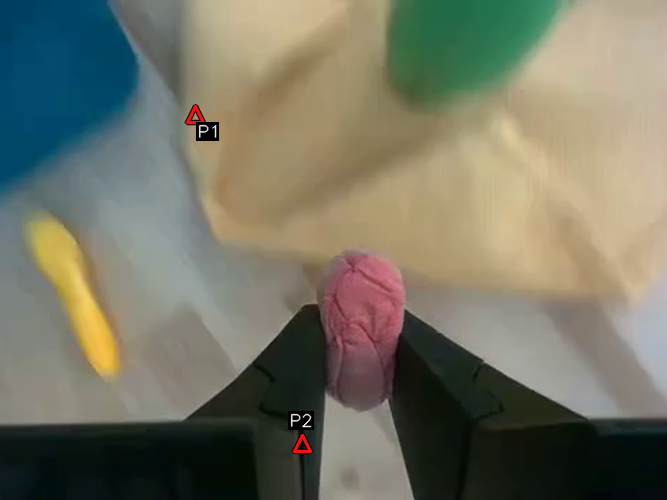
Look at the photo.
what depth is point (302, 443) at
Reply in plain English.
6 cm from the camera.
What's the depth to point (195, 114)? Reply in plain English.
I'd say 17 cm.
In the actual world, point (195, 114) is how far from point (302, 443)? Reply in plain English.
About 15 cm.
